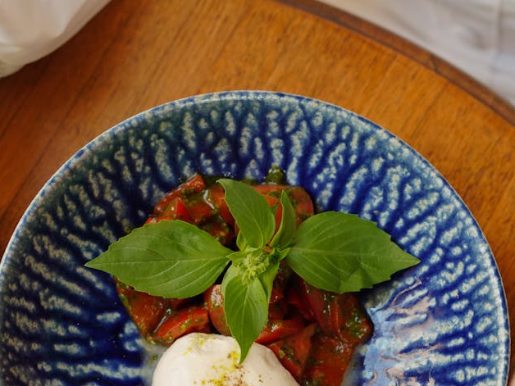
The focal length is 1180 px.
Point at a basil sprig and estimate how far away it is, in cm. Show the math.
Location: (254, 257)
Endpoints: (87, 265), (414, 257)
Span in pixels = sqrt((414 - 87)^2 + (265 - 257)^2) = 327 px
Real span: about 14.1 cm
Distance from the camera = focal length * real span / span in pixels = 1180 * 14.1 / 327 = 50.9 cm
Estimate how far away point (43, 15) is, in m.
0.531
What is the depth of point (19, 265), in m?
0.512
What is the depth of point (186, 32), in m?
0.556
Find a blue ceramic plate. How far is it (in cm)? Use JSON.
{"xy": [109, 361], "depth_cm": 54.1}
